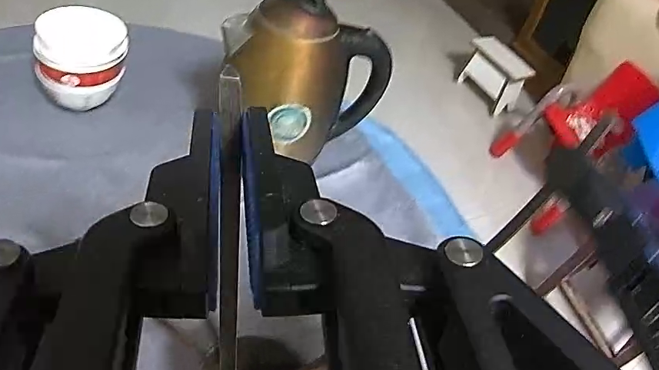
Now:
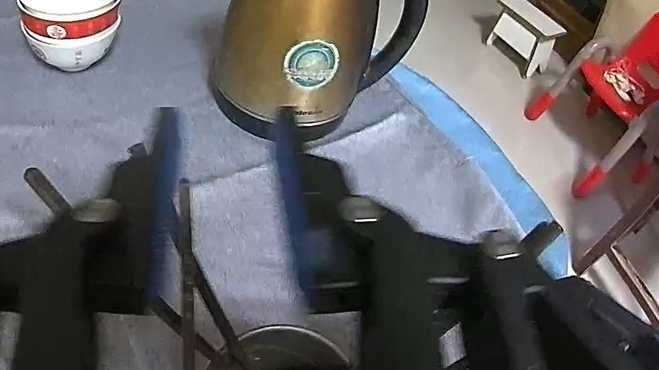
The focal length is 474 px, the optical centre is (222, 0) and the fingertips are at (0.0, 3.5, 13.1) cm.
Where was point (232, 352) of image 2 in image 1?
[222, 350]
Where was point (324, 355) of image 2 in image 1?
[284, 355]
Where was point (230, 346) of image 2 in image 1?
[221, 345]
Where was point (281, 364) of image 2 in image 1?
[252, 361]
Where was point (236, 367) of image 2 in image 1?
[225, 361]
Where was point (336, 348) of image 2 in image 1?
[293, 350]
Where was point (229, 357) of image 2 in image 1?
[216, 354]
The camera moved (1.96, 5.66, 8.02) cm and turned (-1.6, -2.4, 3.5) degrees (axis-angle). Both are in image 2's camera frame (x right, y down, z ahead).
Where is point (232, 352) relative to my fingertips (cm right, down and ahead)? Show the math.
Same point in image 1: (222, 350)
Lens distortion: too large to triangulate
Depth ≈ 19.1 cm
Right of the camera ≈ 0.5 cm
Down from the camera ≈ 17.9 cm
From the fingertips = (right, down, depth) - fingertips = (0.5, 17.9, 19.1) - (0.0, 3.5, 13.1) = (0.5, 14.4, 6.0) cm
If I closed now, would that point be between the fingertips? no
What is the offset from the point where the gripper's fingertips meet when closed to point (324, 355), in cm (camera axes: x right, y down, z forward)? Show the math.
Same point in image 1: (284, 355)
Lens distortion: too large to triangulate
Depth ≈ 19.9 cm
Right of the camera ≈ 5.5 cm
Down from the camera ≈ 19.4 cm
From the fingertips = (right, down, depth) - fingertips = (5.5, 19.4, 19.9) - (0.0, 3.5, 13.1) = (5.5, 15.9, 6.8) cm
If I closed now, would that point be between the fingertips? no
